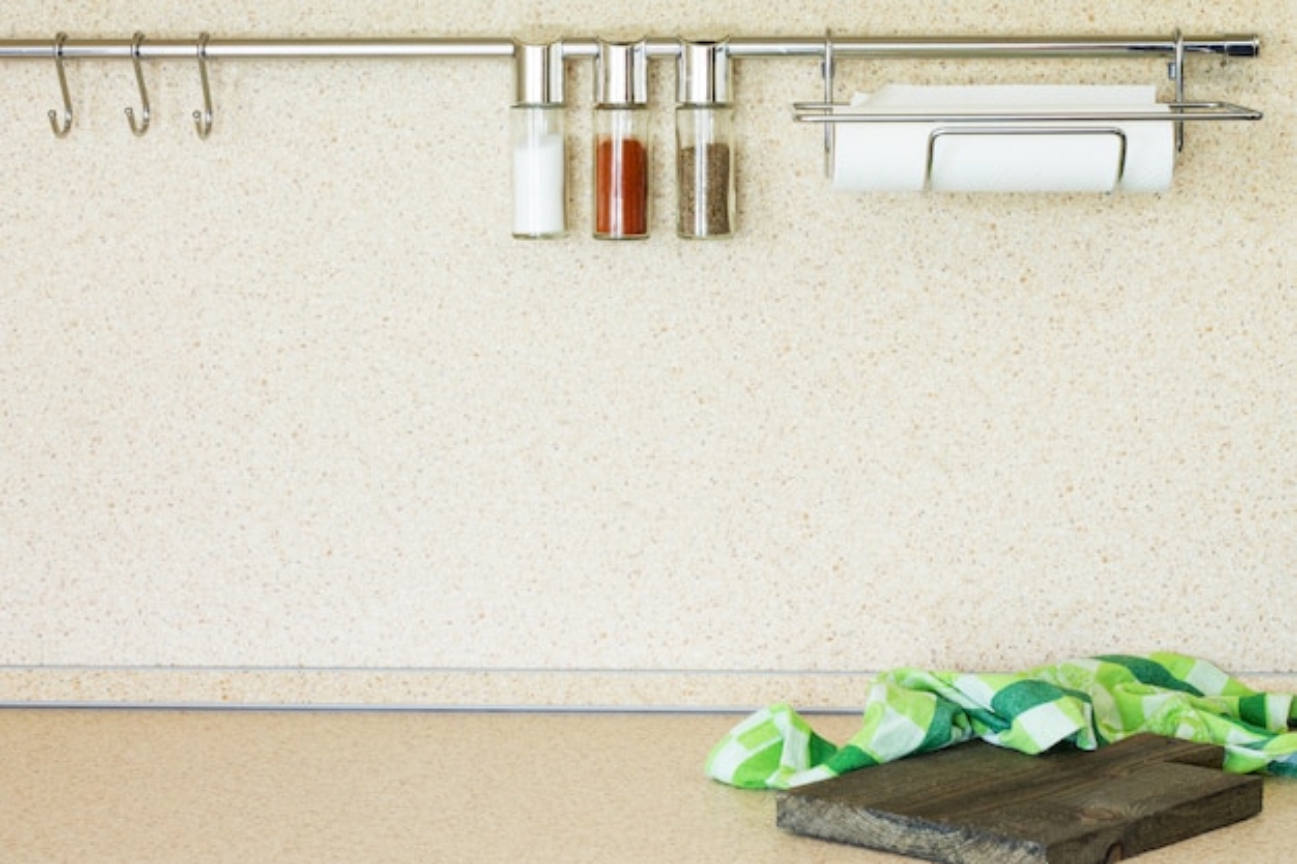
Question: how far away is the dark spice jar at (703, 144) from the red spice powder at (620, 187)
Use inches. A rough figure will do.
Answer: approx. 3 inches

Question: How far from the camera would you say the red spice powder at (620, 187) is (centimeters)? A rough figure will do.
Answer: approx. 212 centimeters

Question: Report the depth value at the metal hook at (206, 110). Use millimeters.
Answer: approx. 2171 millimeters

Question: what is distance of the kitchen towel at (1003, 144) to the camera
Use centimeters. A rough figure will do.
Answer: approx. 205 centimeters

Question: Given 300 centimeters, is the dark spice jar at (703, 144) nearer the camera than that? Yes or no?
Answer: yes

